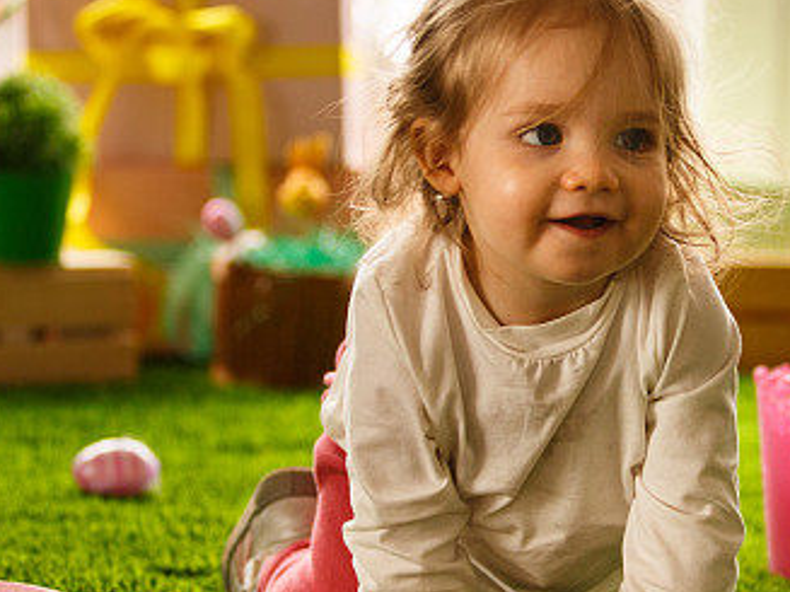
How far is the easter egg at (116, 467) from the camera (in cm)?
198.7
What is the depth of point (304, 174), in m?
3.055
